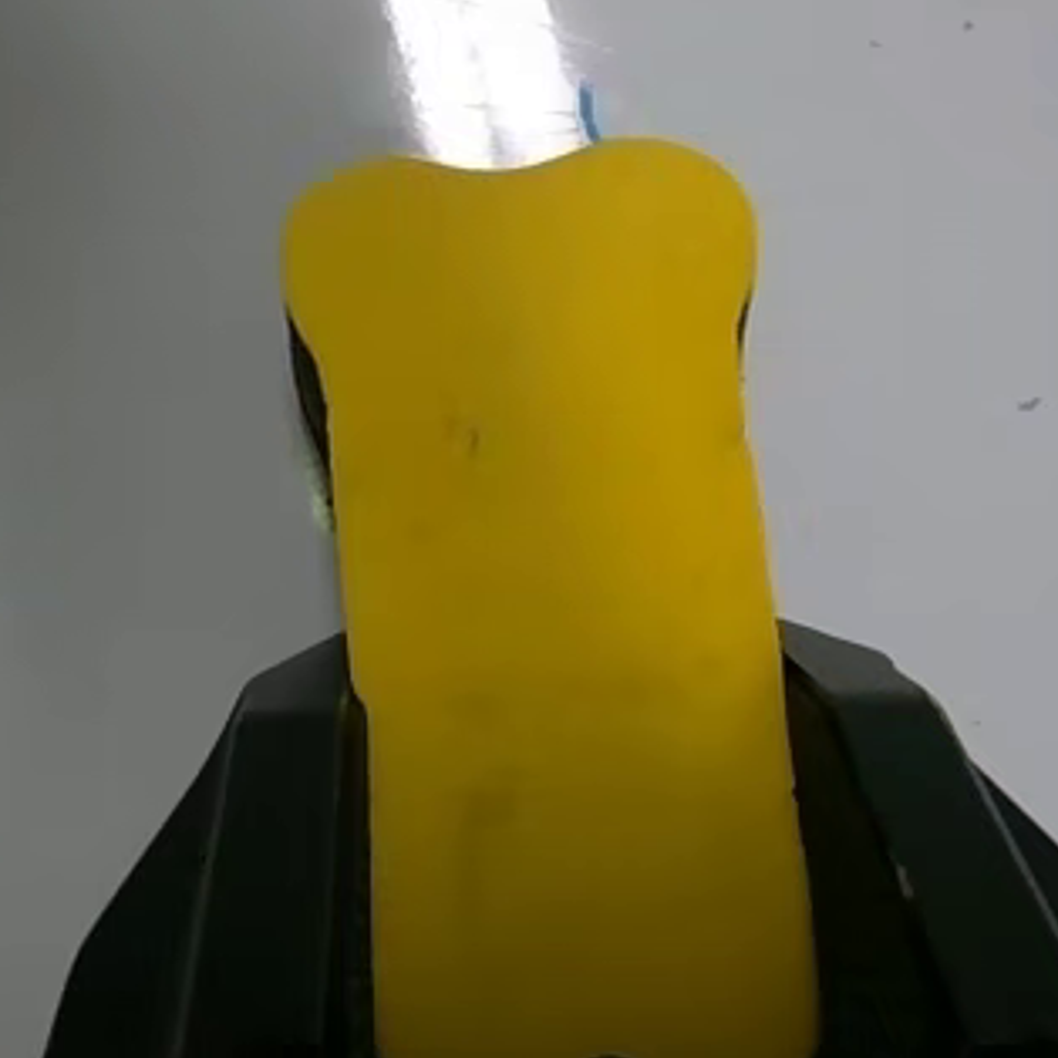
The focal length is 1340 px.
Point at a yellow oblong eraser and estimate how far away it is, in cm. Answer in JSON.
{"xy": [587, 870], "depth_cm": 7.8}
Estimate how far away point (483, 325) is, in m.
0.089
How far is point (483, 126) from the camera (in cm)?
12.1
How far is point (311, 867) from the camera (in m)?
0.069
